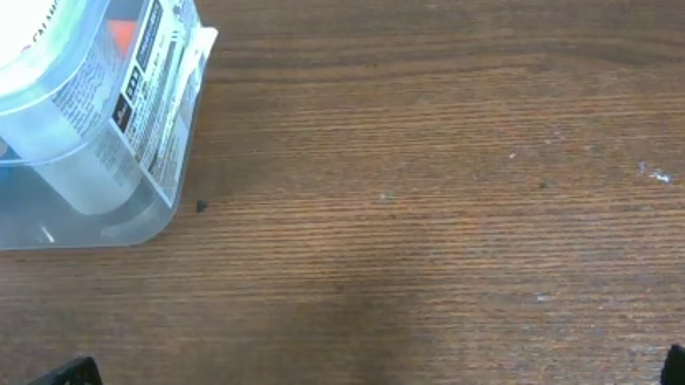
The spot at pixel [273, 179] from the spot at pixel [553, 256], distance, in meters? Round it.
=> approximately 0.11 meters
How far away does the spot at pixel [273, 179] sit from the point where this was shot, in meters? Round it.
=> approximately 0.22 meters
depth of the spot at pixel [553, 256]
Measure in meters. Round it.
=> approximately 0.19 meters
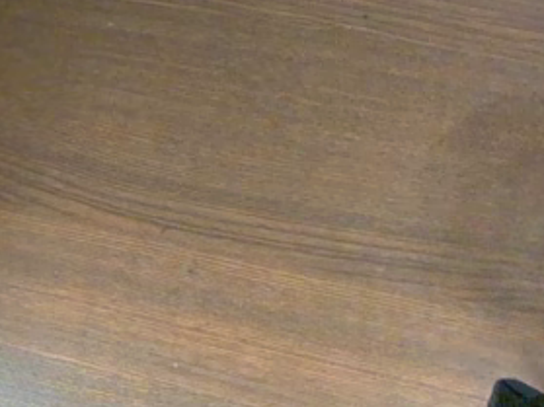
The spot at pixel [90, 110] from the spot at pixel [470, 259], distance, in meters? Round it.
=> approximately 0.29 meters
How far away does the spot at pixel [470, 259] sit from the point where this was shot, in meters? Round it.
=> approximately 0.45 meters
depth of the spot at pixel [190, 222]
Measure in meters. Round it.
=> approximately 0.45 meters
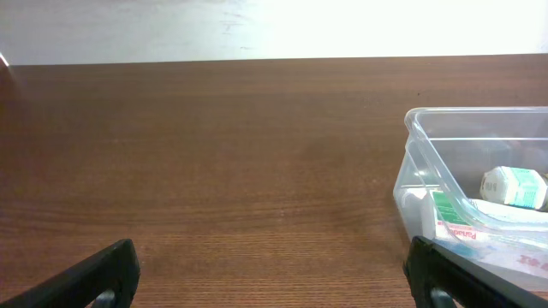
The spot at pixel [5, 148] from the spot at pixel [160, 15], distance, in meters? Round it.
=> approximately 0.35 meters
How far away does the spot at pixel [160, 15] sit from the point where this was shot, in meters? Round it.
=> approximately 0.55 meters
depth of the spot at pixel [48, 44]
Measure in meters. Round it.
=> approximately 0.58 meters
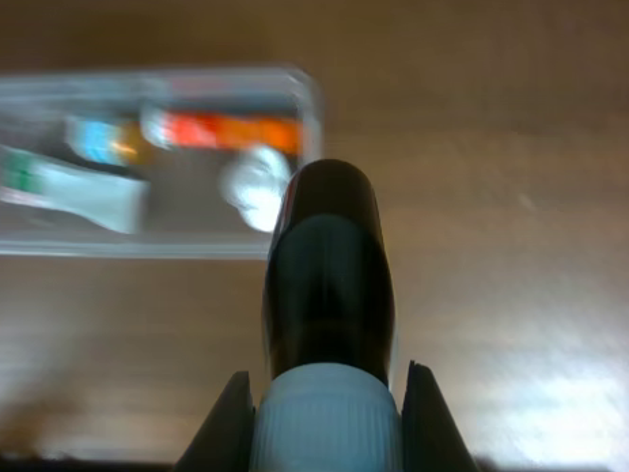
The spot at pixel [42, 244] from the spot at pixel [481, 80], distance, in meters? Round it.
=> approximately 0.44 meters
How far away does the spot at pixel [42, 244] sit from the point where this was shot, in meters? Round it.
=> approximately 0.43 meters
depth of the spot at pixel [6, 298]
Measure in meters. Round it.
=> approximately 0.44 meters
